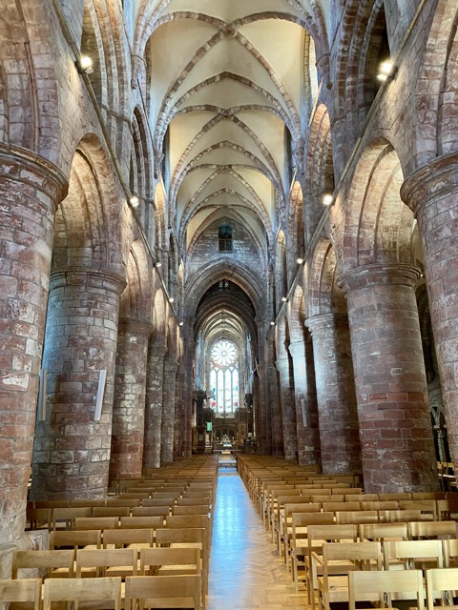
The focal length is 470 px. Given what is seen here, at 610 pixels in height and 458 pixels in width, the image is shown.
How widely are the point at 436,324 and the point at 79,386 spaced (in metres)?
6.15

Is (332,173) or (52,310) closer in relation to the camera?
(52,310)

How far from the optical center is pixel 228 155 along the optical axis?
77.4 feet

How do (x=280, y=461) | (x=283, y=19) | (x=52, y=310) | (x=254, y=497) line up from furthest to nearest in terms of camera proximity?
(x=280, y=461) → (x=283, y=19) → (x=254, y=497) → (x=52, y=310)

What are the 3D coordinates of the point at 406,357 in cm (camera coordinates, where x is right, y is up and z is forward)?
(346, -103, 909)

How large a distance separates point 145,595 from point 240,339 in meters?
52.4

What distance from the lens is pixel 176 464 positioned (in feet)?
60.8

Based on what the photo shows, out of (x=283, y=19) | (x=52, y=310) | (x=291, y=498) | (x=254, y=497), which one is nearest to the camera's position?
(x=291, y=498)

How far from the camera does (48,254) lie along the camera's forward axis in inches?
236

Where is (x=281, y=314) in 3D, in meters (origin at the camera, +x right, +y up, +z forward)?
(2.50, -0.44, 22.47)

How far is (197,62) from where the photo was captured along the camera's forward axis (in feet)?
55.6

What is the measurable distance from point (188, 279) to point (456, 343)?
24095 mm

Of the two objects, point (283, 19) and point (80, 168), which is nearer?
point (80, 168)

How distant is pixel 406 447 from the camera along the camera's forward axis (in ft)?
28.5

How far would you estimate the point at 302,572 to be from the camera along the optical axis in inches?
234

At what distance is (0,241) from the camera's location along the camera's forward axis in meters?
5.34

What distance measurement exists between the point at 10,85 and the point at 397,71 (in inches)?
231

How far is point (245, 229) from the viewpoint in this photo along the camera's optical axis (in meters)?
29.7

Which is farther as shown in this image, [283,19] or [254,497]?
[283,19]

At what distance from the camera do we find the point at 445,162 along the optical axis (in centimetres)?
592

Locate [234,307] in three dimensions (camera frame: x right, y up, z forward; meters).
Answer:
(0.42, -0.19, 37.03)

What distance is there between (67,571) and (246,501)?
8937mm

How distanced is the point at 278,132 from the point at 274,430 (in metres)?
15.0
